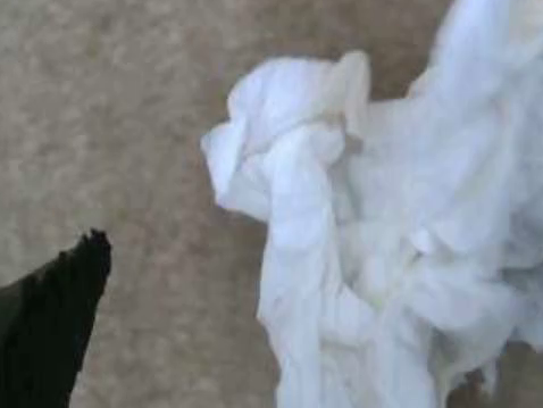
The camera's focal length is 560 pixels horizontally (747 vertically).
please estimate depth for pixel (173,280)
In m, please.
0.143 m
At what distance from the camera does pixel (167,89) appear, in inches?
5.6 in
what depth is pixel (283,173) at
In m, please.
0.117 m
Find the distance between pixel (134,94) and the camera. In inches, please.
5.7 in
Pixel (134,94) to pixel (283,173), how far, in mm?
49 mm
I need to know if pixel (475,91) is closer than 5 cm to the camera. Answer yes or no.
no
